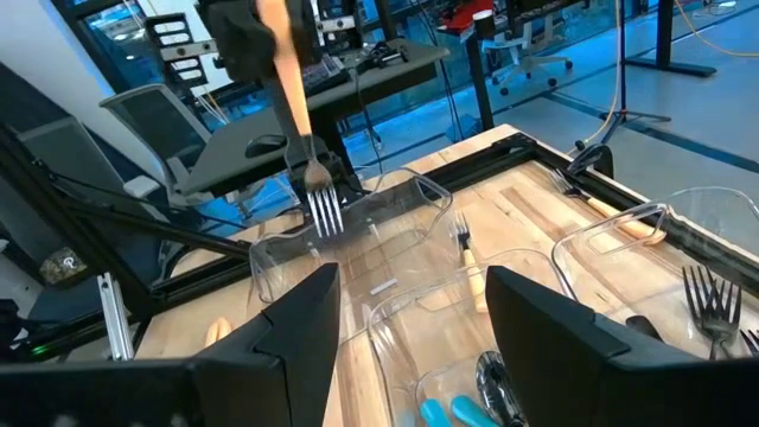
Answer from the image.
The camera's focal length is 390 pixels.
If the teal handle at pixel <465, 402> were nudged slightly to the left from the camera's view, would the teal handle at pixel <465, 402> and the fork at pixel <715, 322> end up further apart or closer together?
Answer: further apart
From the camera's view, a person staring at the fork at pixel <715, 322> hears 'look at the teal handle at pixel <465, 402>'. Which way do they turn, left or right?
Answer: left
